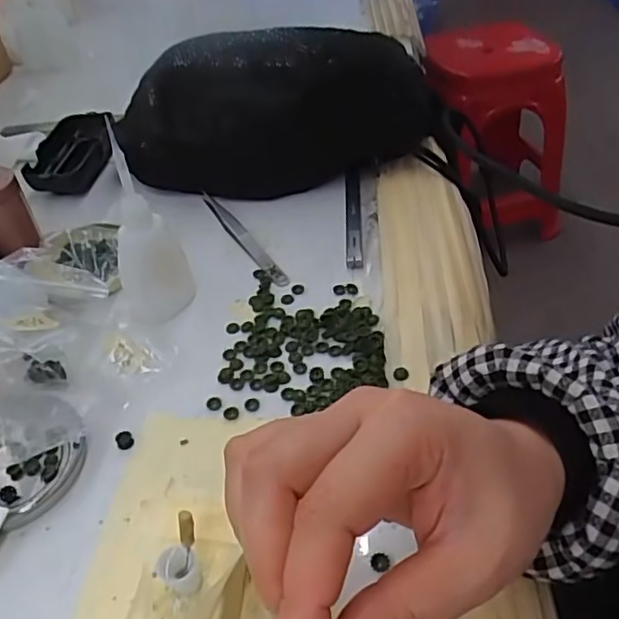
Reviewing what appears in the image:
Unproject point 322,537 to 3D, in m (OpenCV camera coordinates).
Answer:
(0.004, 0.061, 0.163)

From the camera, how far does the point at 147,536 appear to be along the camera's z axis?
0.247 meters

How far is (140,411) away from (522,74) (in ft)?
4.461

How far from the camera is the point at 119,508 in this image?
29.3 centimetres

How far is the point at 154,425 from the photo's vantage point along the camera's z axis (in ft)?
1.063

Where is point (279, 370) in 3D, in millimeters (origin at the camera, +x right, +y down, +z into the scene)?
(-17, 35, 348)

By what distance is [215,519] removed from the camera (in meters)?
0.249

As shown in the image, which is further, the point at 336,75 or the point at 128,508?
the point at 336,75

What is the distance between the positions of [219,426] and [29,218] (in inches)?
8.77

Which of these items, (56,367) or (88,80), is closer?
(56,367)

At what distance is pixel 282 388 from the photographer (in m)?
0.338

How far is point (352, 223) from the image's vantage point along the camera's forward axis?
1.420ft

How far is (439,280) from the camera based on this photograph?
1.272ft

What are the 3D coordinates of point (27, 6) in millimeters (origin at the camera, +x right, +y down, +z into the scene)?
(-349, -374, 751)

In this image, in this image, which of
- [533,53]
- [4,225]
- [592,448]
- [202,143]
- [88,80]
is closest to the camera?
[592,448]

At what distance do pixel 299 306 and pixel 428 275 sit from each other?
85 millimetres

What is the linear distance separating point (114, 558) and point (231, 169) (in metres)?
0.308

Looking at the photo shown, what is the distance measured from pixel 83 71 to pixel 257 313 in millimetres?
682

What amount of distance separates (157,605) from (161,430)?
108 millimetres

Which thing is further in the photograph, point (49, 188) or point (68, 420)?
point (49, 188)

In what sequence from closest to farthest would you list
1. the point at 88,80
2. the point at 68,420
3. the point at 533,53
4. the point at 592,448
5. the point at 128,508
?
1. the point at 592,448
2. the point at 128,508
3. the point at 68,420
4. the point at 88,80
5. the point at 533,53

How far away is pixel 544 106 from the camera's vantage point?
145.8 cm

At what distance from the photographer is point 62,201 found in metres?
0.515
